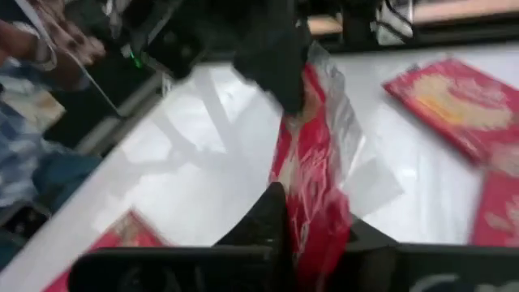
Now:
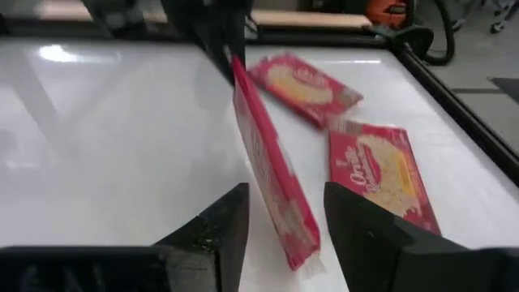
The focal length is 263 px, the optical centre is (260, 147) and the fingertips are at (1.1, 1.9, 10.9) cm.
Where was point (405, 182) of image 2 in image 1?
out of view
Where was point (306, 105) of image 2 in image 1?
[460, 130]
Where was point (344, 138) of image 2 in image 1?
[512, 183]
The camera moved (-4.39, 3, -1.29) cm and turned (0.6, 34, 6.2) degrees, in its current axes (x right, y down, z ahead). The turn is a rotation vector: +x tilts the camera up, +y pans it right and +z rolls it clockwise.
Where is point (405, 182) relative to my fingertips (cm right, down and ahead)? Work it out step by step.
Same point in image 1: out of view, so can't triangulate
Depth by eye ≈ 28.3 cm
Right of the camera ≈ 15.8 cm
Down from the camera ≈ 3.8 cm
Offset = (right, down, depth) - fingertips = (15.8, 3.8, 28.3) - (1.1, 1.9, 10.9) = (14.7, 1.9, 17.4) cm
Between the fingers? no
